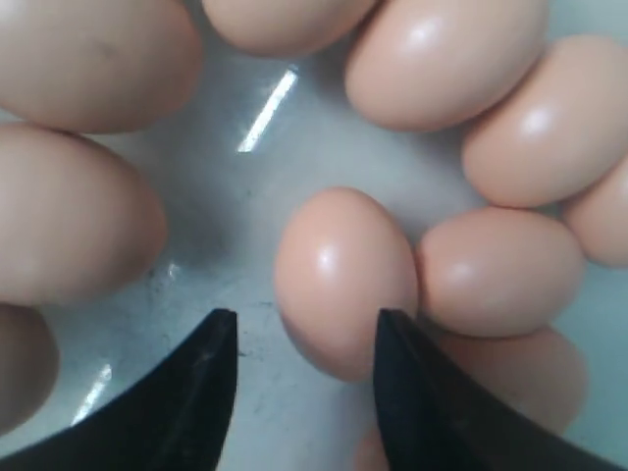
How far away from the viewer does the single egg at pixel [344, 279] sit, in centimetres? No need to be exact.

12 centimetres, roughly.

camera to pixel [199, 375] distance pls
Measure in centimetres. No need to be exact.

Roughly 9 centimetres.

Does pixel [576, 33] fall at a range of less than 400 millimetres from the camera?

Yes

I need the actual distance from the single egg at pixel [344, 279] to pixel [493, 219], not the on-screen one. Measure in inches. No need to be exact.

My estimate is 2 inches.

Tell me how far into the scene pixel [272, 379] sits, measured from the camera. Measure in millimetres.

Roughly 180 millimetres from the viewpoint.

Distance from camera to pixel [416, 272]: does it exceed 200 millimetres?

No

